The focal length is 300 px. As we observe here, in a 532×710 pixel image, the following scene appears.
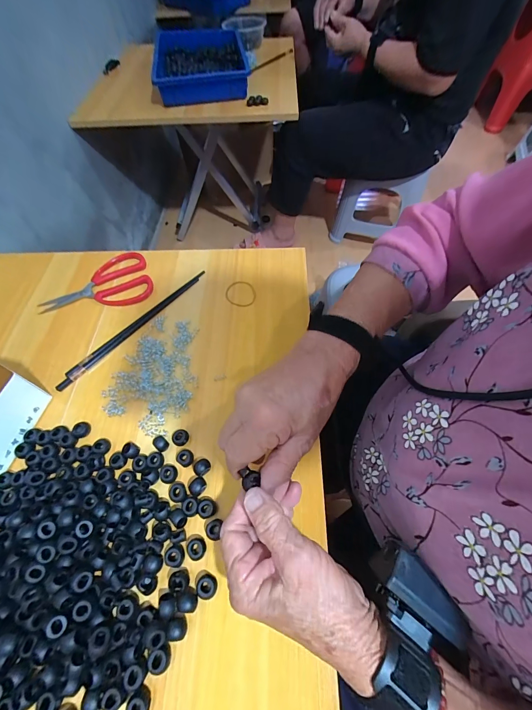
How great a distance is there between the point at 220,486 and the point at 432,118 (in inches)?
41.10

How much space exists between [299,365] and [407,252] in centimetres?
15.3

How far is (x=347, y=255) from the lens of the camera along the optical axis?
124.1 cm

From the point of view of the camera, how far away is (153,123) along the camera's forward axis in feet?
2.642

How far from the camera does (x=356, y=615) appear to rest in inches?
7.62

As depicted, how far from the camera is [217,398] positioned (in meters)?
0.356

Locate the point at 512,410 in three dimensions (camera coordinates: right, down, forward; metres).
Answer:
(0.159, 0.036, 0.191)

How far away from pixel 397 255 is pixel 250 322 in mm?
206

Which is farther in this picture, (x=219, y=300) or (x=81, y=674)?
(x=219, y=300)

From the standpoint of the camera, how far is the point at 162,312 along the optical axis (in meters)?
0.425

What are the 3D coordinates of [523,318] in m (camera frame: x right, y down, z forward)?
(0.182, -0.026, 0.209)

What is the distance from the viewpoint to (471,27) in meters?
0.668

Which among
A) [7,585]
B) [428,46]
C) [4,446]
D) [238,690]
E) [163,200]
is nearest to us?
[238,690]

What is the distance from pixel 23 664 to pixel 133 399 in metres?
0.230

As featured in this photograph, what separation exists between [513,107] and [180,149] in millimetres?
1767

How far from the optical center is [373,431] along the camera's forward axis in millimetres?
351

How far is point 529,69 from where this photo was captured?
56.79 inches

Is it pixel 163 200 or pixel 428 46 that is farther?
pixel 163 200

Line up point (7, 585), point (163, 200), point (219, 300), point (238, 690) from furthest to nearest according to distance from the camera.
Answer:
1. point (163, 200)
2. point (219, 300)
3. point (7, 585)
4. point (238, 690)

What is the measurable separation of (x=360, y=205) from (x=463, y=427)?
148.8 cm

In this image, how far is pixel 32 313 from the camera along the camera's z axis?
438 millimetres

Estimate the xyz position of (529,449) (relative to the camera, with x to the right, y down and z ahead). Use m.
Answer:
(0.165, 0.059, 0.186)

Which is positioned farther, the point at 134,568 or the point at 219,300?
the point at 219,300
